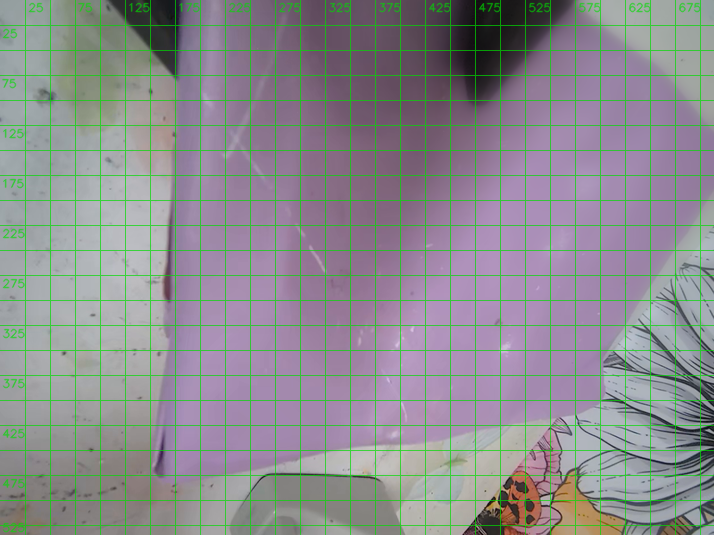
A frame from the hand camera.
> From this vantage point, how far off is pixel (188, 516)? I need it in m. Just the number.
0.221
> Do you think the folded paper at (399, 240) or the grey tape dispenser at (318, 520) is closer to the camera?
folded paper
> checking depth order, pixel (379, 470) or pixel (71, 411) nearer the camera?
pixel (71, 411)
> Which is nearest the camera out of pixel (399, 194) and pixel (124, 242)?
pixel (399, 194)
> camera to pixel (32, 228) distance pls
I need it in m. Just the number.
0.132
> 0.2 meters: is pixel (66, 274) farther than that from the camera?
nope
